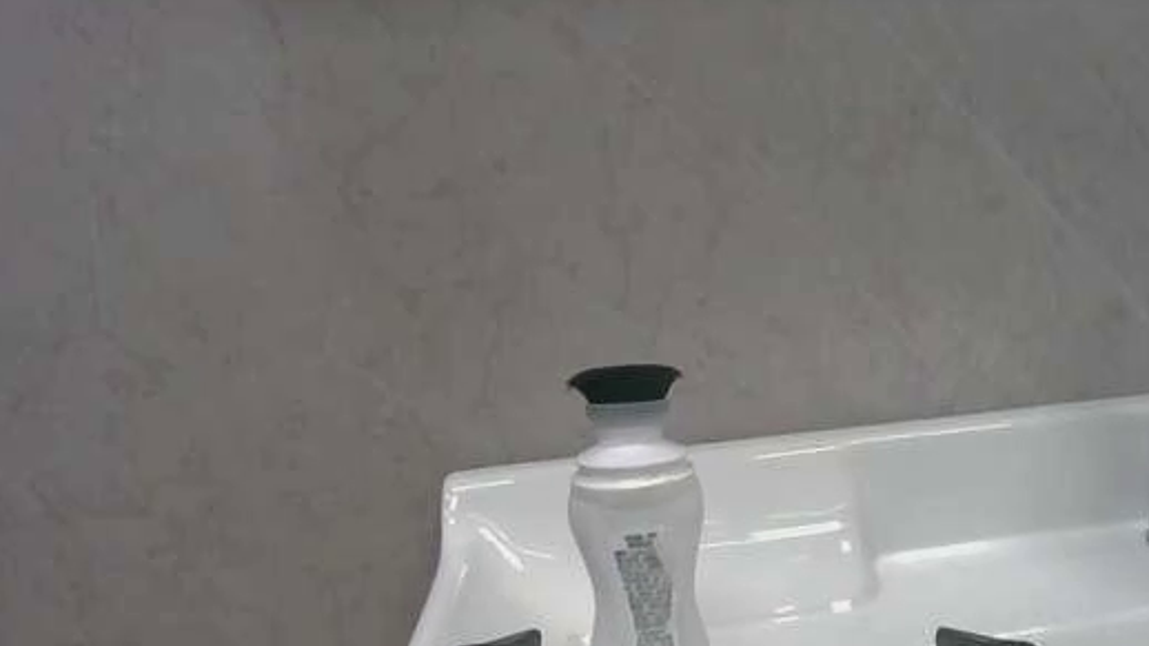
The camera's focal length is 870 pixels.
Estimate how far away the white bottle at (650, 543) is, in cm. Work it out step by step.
Physical span ≈ 3.7 cm
Edges: (579, 548), (696, 541)
Apparent span = √((696 − 579)² + (548 − 541)²) = 117 px
Distance = focal length × physical span / apparent span = 870 × 3.7 / 117 = 27.5 cm
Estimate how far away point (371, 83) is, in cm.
41.7
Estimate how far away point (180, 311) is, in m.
0.432
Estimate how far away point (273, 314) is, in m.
0.438
